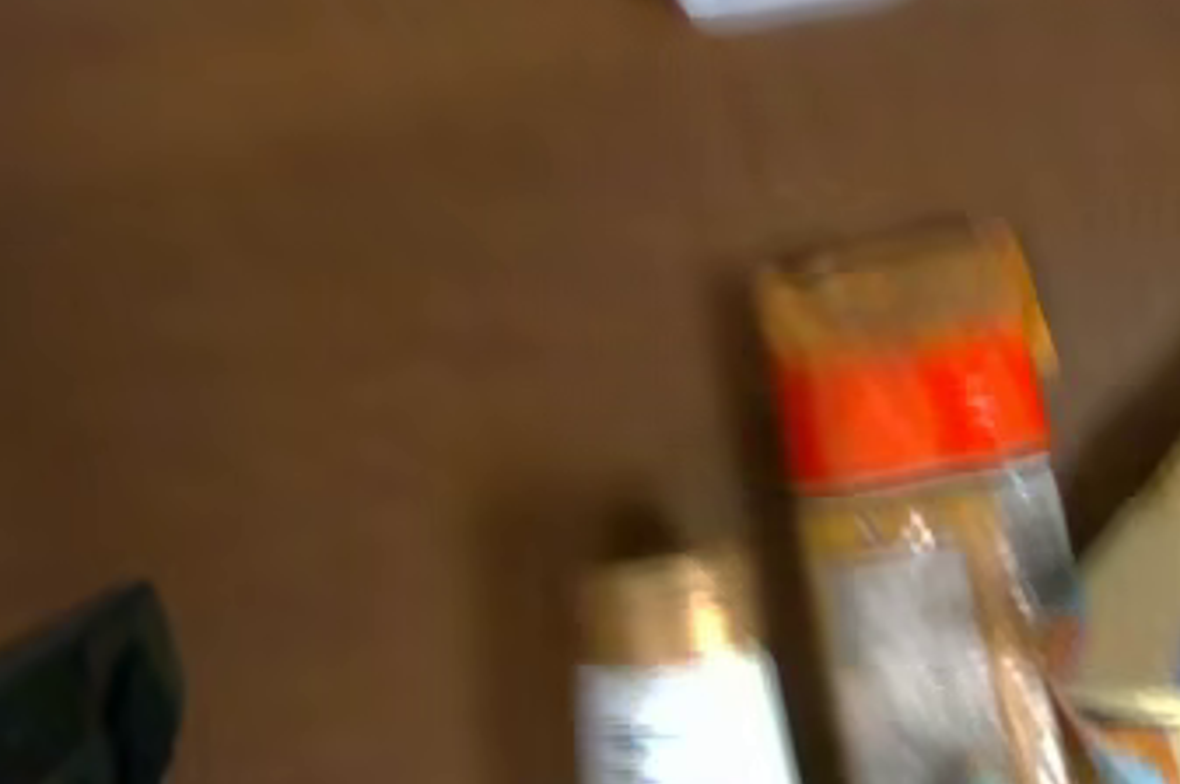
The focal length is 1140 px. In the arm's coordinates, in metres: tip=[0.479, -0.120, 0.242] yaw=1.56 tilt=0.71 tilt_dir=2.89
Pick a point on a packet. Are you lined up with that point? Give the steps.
Packet: at (901, 320)
Spot straight below the gripper: (567, 532)
Error right in the image ≈ 0.099 m
Error up in the image ≈ 0.066 m
Image right, in the arm's axes = (cos(yaw), sin(yaw)) = (cos(1.56), sin(1.56)) = (0.011, 1.000)
Image up, in the arm's axes = (-sin(yaw), cos(yaw)) = (-1.000, 0.011)
Move = error right · image right + error up · image up = 0.099 · (0.011, 1.000) + 0.066 · (-1.000, 0.011) = (-0.065, 0.100) m
New position = tip + move = (0.479, -0.120) + (-0.065, 0.100) = (0.414, -0.020) m
Length of the move = √((-0.065)² + 0.100²) = 0.119 m
Lined up (within 0.02 m)? 0.119 ≥ 0.02, so no
